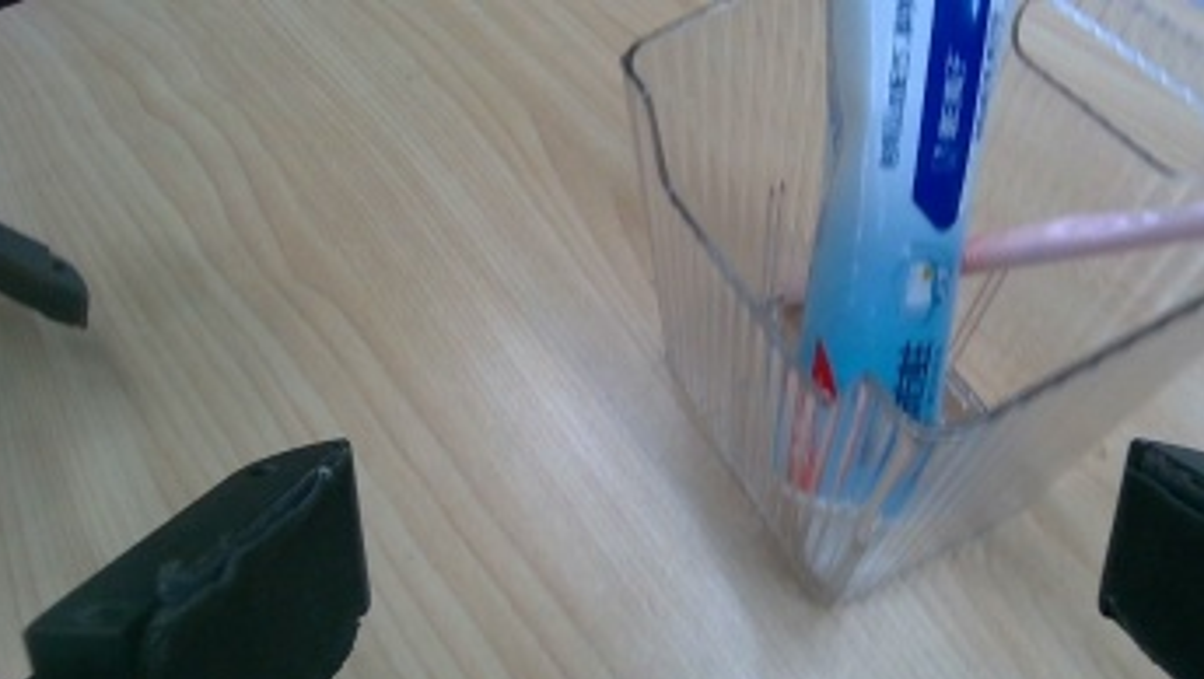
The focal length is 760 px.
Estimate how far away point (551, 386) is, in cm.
24.6
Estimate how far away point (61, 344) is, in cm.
26.4
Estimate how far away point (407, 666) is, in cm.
20.3
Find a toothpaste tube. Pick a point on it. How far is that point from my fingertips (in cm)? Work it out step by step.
Where the fingertips would meet: at (723, 463), depth ≈ 11.2 cm
Toothpaste tube: at (915, 47), depth ≈ 14.6 cm
Ahead = object depth - fingertip depth = 14.6 - 11.2 = 3.4 cm
Right of the fingertips ≈ 4.0 cm
Down from the fingertips ≈ -7.8 cm
Distance = sqrt(ahead^2 + right^2 + down^2) = sqrt(3.4^2 + 4.0^2 + (-7.8)^2) = 9.4 cm
